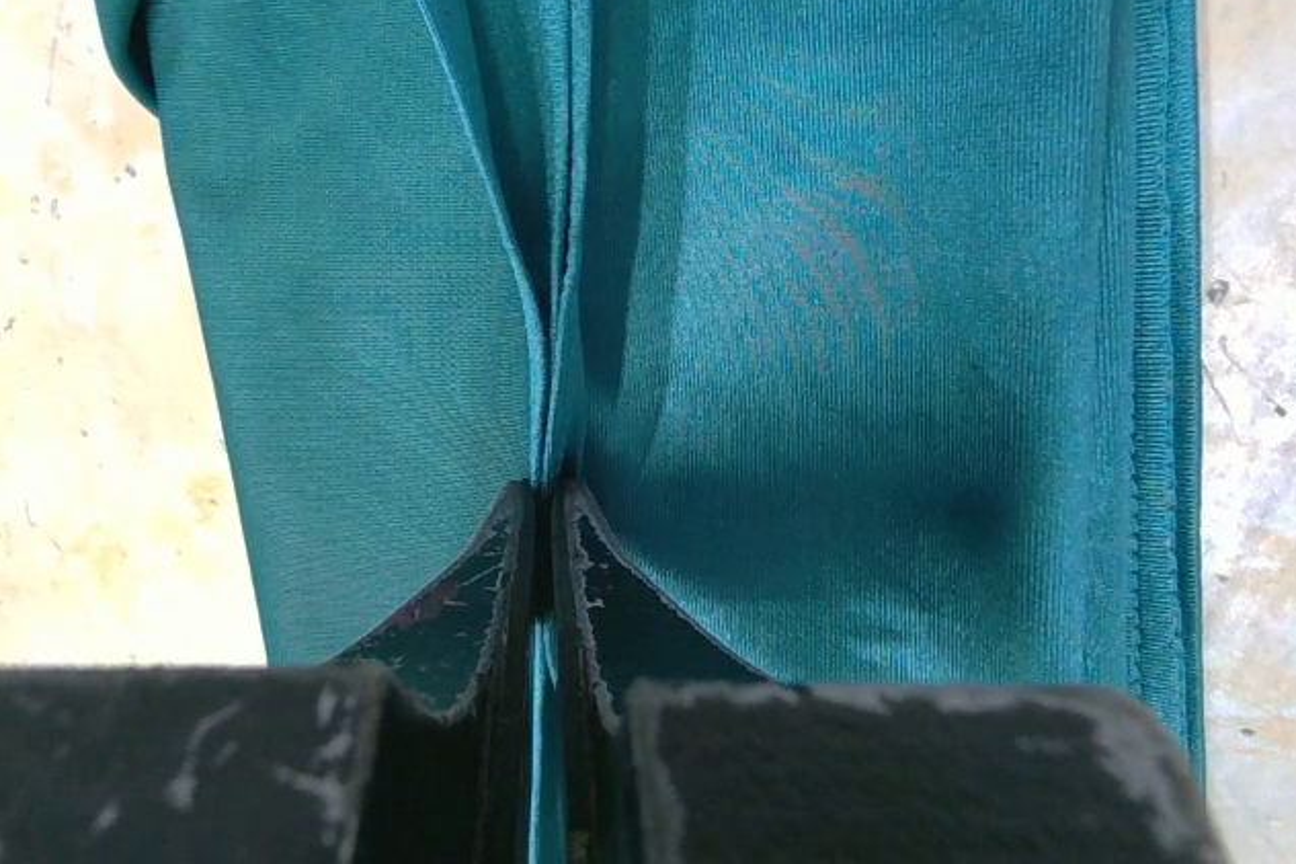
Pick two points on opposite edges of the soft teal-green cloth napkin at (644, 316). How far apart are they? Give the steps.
Actual size ≈ 16.2 cm
Edge pixels: (201, 316), (1196, 316)
Size in the image = 1196 - 201 = 995 px
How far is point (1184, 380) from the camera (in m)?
0.108
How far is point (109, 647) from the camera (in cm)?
23.3
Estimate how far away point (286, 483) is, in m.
0.175
